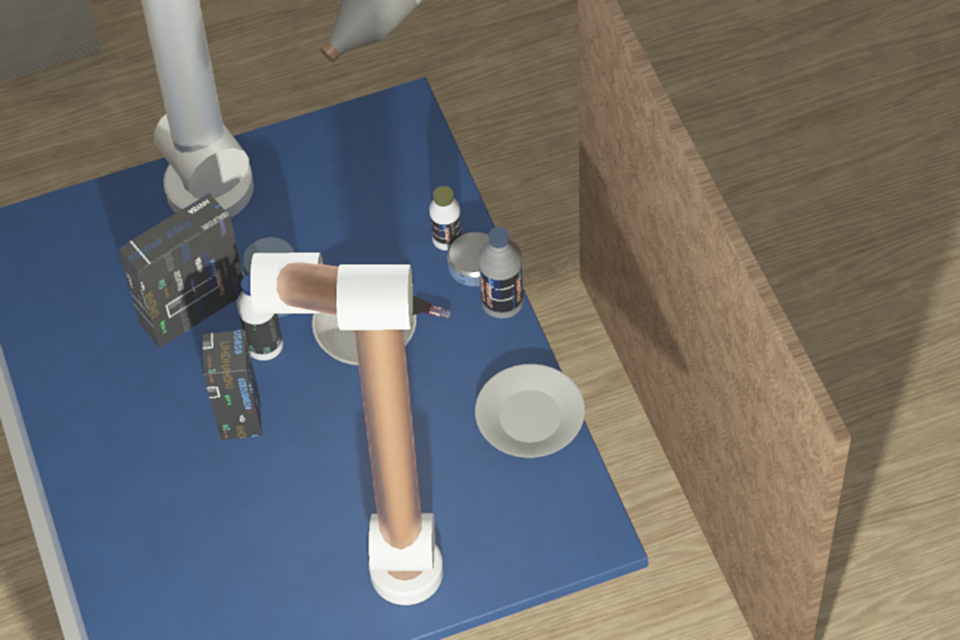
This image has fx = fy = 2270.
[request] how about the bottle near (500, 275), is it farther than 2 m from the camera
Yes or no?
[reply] Yes
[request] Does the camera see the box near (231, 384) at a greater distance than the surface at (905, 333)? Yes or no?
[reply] No
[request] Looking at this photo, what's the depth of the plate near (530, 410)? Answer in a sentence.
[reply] I'd say 3.38 m.
